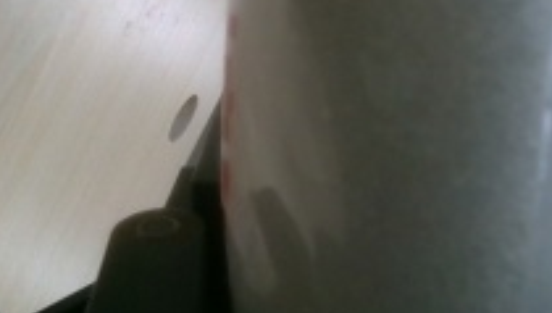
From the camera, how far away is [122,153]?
1.521ft

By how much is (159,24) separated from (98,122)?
0.262ft

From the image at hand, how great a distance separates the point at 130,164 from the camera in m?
0.491

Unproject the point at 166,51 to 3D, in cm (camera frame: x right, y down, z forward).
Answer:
(-8.4, -8.2, 43.9)

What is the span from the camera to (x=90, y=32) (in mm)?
324

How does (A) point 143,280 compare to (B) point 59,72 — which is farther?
(B) point 59,72

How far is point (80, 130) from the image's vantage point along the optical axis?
14.81 inches

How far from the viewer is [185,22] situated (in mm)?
441

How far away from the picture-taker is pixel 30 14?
266 mm

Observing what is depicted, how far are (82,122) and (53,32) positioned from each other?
0.093 metres

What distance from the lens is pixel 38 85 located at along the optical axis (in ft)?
0.996

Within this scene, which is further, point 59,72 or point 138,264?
point 59,72

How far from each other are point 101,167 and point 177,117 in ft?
0.391

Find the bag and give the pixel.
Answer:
[421,109]

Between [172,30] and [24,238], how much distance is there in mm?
176

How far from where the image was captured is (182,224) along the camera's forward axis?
0.268ft

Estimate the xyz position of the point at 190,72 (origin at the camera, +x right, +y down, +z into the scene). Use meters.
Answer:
(-0.076, -0.076, 0.511)
